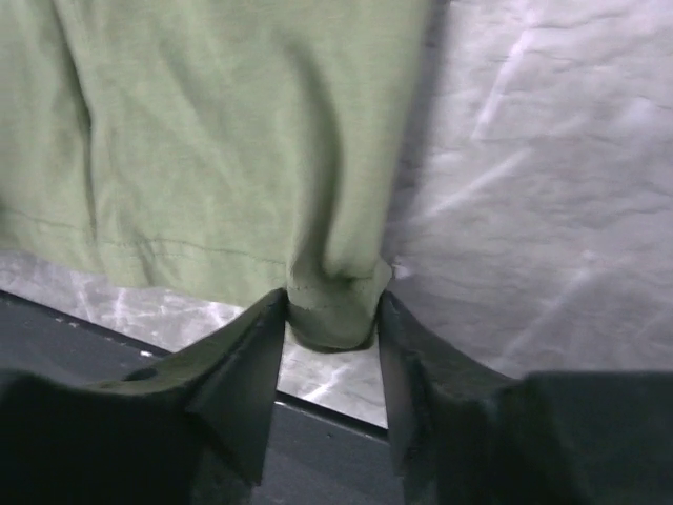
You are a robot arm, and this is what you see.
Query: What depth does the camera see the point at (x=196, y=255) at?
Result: 16.8 cm.
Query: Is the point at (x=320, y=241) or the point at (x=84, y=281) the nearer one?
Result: The point at (x=320, y=241).
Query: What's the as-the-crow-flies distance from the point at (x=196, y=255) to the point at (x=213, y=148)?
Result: 4.5 cm.
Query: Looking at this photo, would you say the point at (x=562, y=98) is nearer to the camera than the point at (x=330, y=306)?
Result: Yes.
